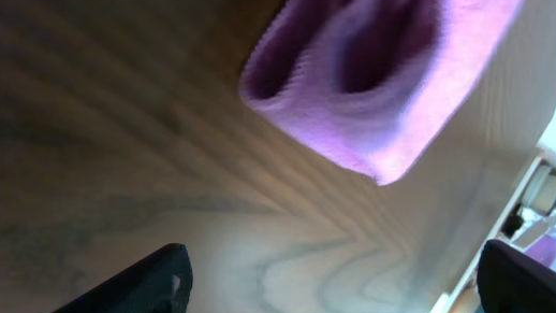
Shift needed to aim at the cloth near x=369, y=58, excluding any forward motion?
The horizontal and vertical correction to target the cloth near x=369, y=58 is 14 mm right and 45 mm up.
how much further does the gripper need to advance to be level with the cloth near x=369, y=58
Depth-wise, along the approach, the cloth near x=369, y=58 lies in front of the fingers by 42 mm.
